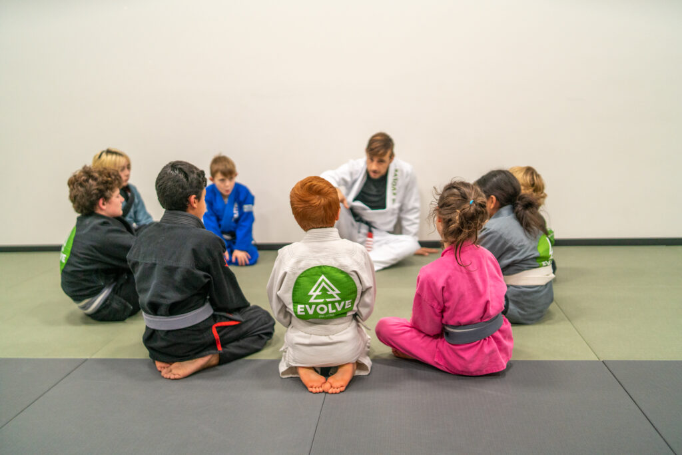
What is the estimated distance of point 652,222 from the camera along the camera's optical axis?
12.9ft

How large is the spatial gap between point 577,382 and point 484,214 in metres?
0.88

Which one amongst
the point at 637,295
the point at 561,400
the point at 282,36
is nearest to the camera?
the point at 561,400

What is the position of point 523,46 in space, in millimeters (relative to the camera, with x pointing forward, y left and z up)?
(3701, -1426, 1413)

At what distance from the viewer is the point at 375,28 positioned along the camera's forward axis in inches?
147

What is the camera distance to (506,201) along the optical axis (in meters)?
2.67

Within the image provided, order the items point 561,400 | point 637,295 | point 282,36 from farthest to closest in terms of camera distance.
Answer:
1. point 282,36
2. point 637,295
3. point 561,400

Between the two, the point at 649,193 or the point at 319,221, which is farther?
the point at 649,193

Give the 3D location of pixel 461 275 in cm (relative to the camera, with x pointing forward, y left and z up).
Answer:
(206, -52, -21)

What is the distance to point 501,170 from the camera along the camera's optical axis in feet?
8.82

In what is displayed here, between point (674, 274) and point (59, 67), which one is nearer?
point (674, 274)

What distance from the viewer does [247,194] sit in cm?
397

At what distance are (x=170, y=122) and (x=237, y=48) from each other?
870 millimetres

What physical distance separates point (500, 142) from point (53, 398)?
11.4 feet

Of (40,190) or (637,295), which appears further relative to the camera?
(40,190)

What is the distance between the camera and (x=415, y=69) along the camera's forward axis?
150 inches

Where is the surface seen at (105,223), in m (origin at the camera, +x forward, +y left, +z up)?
(2.79, 1.39, 0.02)

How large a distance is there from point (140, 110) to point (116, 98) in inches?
9.1

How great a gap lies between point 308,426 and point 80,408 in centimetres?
103

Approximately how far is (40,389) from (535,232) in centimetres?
264

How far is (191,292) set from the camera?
7.27ft

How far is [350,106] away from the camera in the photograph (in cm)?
392

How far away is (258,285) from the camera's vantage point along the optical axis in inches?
134
